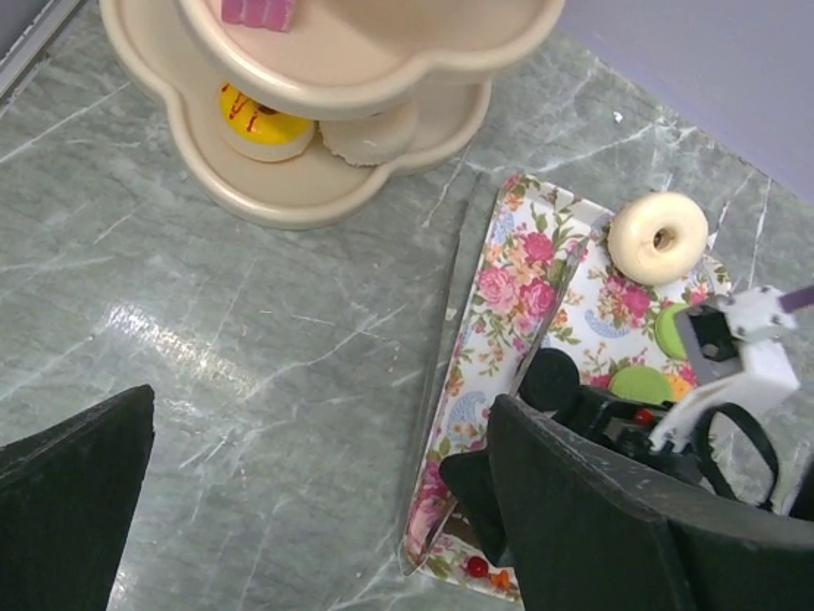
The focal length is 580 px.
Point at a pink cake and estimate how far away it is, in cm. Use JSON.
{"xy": [259, 0], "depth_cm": 25.7}
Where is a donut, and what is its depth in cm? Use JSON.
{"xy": [658, 234], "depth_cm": 43.5}
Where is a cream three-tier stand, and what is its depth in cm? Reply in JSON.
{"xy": [315, 185], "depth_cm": 39.8}
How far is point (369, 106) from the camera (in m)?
0.281
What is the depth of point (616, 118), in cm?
47.9
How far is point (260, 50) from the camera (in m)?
0.272
